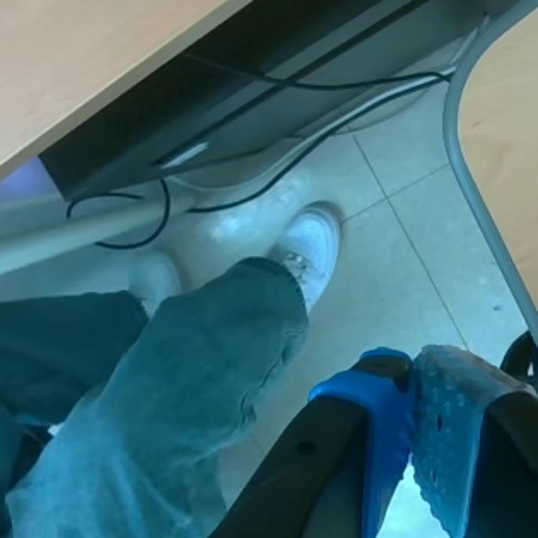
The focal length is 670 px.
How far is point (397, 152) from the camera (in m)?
1.079
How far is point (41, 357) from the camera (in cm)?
97.3
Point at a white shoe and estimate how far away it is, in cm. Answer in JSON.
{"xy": [306, 248], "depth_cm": 110.4}
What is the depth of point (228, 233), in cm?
118.1
